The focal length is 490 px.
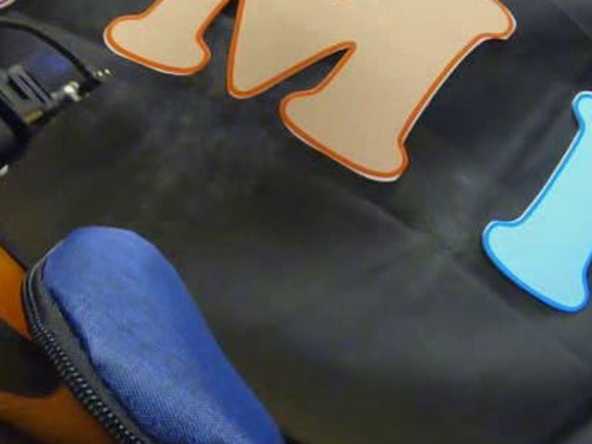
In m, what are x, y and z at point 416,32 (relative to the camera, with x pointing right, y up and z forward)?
(0.119, 0.232, 0.456)

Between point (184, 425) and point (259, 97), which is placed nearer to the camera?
point (184, 425)

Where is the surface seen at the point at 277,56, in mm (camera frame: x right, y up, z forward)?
(-19, 193, 459)

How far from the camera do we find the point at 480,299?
48.1 cm

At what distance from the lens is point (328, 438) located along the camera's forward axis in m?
0.484

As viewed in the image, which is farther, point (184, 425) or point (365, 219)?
point (365, 219)

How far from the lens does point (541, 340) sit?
1.580 feet

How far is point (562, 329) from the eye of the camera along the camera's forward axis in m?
0.482

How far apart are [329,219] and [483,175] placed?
17.2 centimetres

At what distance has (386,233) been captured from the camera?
1.572ft

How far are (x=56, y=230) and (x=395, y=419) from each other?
45.1cm

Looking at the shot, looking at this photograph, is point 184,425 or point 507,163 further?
point 507,163

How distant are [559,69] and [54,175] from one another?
578mm

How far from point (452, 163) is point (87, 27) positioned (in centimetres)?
42.6

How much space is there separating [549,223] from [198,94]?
0.401m

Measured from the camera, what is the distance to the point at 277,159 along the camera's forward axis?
47.5 centimetres

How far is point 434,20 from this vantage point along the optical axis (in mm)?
454

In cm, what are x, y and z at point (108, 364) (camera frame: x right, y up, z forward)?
(-4.8, -3.8, 11.0)

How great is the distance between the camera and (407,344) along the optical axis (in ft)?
1.579

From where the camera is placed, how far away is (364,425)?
0.484 meters

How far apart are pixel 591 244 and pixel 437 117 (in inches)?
9.55
